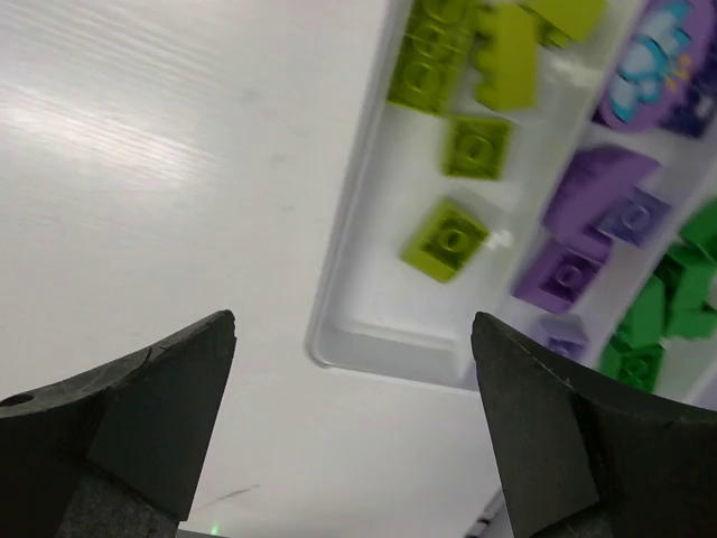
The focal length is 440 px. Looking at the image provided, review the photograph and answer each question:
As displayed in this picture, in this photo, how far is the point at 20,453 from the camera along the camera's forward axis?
0.06 m

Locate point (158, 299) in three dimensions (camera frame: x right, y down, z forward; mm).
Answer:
(-140, 22, 295)

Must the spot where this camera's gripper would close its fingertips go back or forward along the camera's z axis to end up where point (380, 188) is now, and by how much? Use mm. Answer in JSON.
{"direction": "forward", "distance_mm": 112}

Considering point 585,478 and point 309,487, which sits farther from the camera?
point 309,487

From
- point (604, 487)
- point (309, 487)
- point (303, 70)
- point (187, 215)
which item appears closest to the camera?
point (604, 487)

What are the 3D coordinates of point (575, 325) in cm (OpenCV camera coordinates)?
(14.2, 4.0, 30.0)

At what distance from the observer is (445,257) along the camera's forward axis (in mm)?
262

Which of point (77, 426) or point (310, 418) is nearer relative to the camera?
point (77, 426)

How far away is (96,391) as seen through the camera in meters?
0.08

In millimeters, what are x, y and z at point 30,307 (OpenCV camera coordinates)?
(-227, 28, 294)

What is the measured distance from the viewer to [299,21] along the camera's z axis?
0.724 feet

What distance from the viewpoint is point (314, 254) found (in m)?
0.28

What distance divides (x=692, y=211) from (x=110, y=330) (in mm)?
393

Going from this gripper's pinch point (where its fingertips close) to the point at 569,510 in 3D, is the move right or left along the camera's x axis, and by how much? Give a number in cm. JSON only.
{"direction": "right", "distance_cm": 4.1}

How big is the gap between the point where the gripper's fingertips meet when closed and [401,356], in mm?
157

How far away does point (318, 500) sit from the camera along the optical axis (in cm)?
40.1

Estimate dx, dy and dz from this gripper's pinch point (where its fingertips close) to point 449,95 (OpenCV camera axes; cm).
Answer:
(4.6, -10.2, 6.7)

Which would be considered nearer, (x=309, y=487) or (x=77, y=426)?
(x=77, y=426)

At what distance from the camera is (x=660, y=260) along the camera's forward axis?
0.27 meters

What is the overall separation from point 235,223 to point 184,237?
0.03 meters

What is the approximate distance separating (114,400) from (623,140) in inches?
10.83

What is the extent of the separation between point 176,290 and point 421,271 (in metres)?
0.16

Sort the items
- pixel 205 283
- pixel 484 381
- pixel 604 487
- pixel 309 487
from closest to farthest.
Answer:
pixel 604 487, pixel 484 381, pixel 205 283, pixel 309 487

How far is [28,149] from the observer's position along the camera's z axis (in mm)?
245

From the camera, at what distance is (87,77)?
0.752 ft

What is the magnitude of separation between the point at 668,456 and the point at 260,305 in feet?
0.89

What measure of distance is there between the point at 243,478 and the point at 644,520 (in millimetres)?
384
